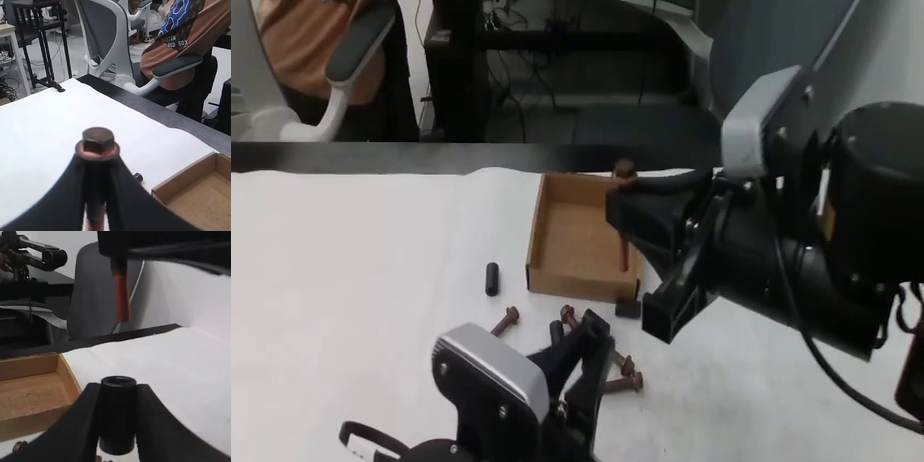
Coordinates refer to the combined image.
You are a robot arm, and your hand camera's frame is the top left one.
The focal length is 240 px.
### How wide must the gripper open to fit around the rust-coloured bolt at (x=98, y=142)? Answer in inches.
0.6 inches

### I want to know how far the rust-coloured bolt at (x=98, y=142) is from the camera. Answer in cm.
10.1 centimeters

